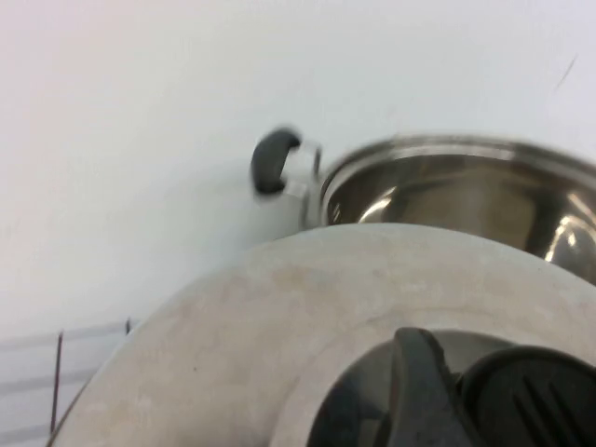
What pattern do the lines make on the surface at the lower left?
a grid of tile-like lines
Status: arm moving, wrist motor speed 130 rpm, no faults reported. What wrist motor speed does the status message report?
130 rpm
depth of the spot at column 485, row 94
46.2 cm, roughly.
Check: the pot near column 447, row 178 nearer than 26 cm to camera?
no
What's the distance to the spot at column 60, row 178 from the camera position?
It's about 39.4 cm away.
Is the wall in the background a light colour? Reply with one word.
Yes
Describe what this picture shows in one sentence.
A close-up view of a pale rounded object with dark parts in front of it, and a shiny metal pot with a black-tipped handle behind, against a white wall.
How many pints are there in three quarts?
six pints
